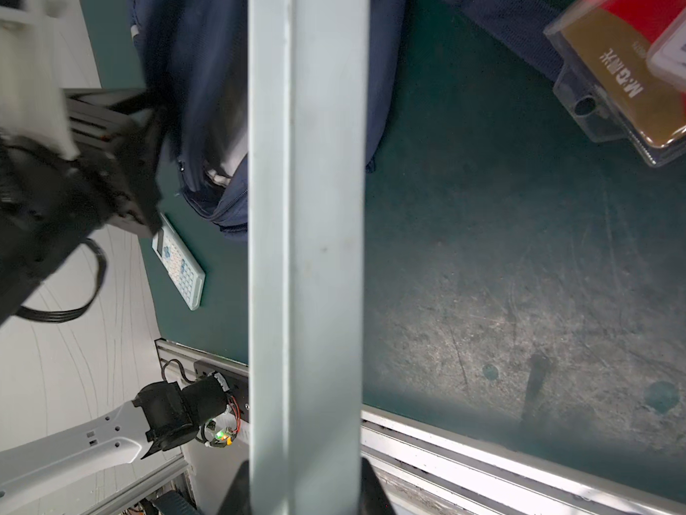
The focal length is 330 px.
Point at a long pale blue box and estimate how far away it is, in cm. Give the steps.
Location: (307, 258)
Opposite edges: (249, 297), (363, 297)
Span in pixels = 363 - 249 = 114 px
Real span ~ 2.5 cm
Distance from the camera = focal length * real span / span in pixels = 330 * 2.5 / 114 = 7.2 cm
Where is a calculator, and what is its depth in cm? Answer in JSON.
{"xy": [180, 268], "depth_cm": 57.1}
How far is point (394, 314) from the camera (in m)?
0.29
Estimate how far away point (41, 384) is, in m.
0.67
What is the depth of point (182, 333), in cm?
67.1
